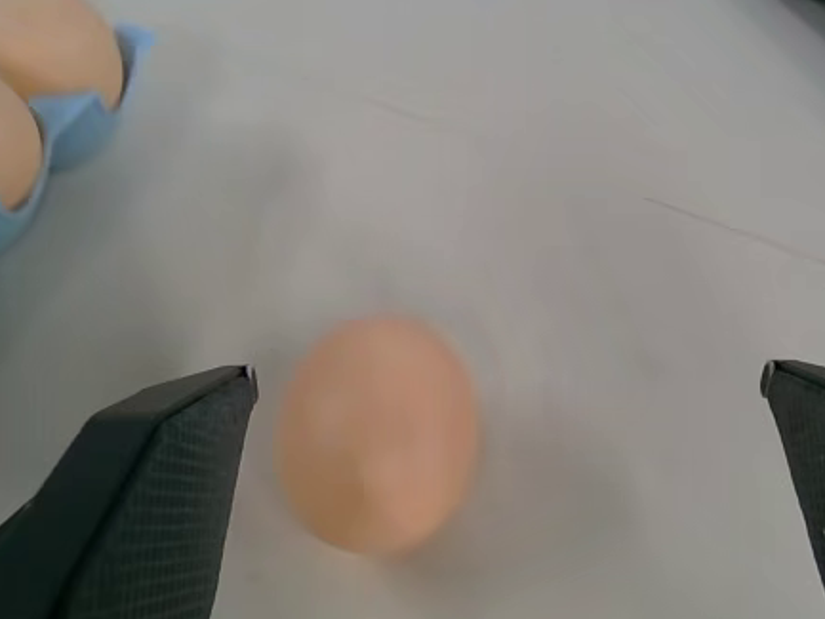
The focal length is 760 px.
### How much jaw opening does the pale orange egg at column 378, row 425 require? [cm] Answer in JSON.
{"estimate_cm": 3.9}

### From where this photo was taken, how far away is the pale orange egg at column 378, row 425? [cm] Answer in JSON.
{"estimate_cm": 14.4}

